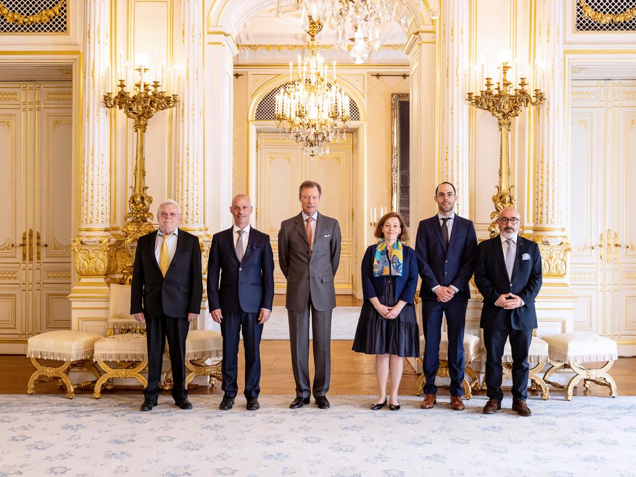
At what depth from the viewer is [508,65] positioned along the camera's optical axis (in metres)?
5.71

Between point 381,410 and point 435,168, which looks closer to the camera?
point 381,410

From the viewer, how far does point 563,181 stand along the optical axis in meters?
5.87

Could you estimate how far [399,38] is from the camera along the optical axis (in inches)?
435

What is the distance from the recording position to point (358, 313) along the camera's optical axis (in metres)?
10.1

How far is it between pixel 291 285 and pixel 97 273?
1.81 m

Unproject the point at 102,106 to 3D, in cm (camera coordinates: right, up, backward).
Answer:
(-183, 112, -589)

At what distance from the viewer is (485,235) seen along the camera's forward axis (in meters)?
5.92

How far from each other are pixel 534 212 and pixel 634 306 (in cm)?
202

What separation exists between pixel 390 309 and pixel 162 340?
5.41ft

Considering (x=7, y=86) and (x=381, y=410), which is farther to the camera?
(x=7, y=86)

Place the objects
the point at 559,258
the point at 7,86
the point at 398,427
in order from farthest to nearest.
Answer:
the point at 7,86 > the point at 559,258 > the point at 398,427

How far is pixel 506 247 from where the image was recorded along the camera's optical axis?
491 centimetres

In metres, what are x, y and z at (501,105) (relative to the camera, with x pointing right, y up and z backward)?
(1.48, 1.07, -5.57)

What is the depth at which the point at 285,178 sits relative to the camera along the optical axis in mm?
12194

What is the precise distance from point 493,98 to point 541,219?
1.11 metres

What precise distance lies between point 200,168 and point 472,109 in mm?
2411

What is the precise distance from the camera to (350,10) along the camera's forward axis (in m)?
3.88

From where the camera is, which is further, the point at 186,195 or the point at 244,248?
the point at 186,195

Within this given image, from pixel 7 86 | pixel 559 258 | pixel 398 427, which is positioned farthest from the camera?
pixel 7 86

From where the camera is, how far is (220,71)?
20.4 ft

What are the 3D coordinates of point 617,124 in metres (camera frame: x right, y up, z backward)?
(3.07, 1.16, -7.06)

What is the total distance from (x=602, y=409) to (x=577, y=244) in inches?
101
